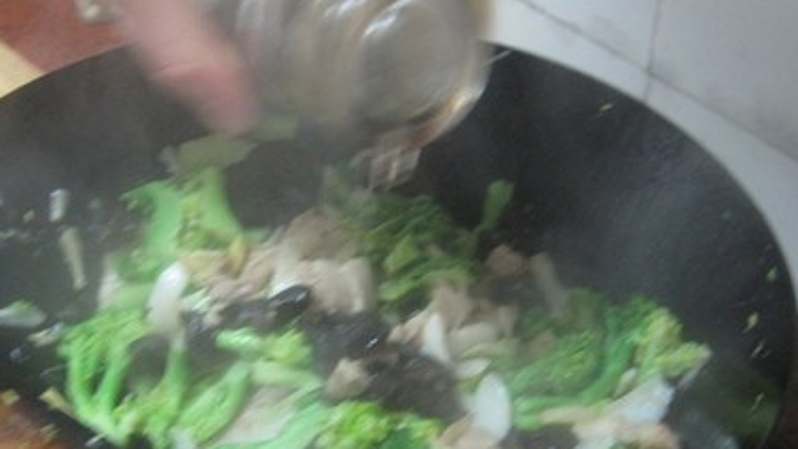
depth to the black wok @ (561,210): 69.5 cm
depth of the broccoli floret @ (595,354): 65.7 cm
pixel (26,111) range from camera: 67.6 cm
camera-to-pixel (102,221) distance: 71.9 cm
